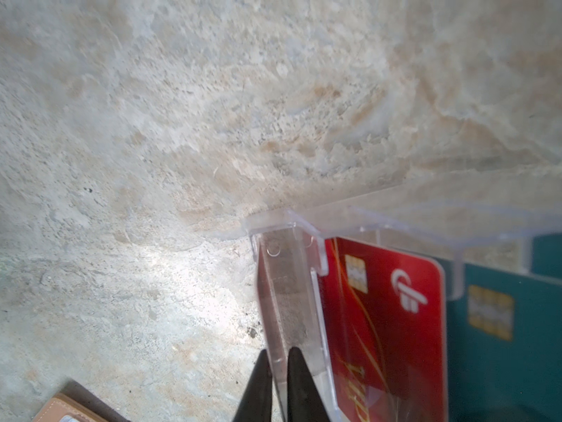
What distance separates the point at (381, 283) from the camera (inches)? Somewhere near 2.7 inches.
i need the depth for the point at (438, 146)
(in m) About 0.118 meters from the camera.
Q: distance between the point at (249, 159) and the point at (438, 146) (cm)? Around 9.2 centimeters, point to point.
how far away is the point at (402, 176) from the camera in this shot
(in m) Its depth is about 0.120 meters.
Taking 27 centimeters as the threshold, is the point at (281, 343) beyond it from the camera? no
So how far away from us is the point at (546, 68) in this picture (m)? I'd estimate 0.112 meters.
